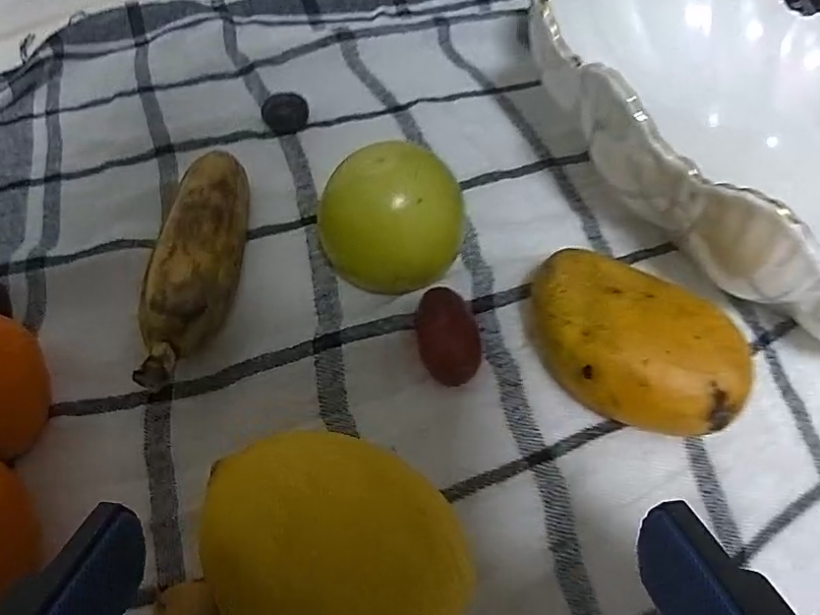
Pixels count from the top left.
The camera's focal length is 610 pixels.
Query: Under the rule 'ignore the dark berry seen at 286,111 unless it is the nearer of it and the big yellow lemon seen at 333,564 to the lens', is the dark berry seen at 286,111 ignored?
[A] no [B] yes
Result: [B] yes
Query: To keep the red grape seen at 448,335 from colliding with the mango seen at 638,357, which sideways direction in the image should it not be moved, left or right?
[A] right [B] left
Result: [A] right
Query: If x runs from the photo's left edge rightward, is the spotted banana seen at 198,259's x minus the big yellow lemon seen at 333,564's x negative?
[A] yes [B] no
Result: [A] yes
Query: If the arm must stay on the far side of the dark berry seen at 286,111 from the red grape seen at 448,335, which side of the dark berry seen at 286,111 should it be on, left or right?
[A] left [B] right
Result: [A] left
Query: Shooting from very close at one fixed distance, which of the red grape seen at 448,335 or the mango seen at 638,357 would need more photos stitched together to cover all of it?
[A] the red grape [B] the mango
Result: [B] the mango
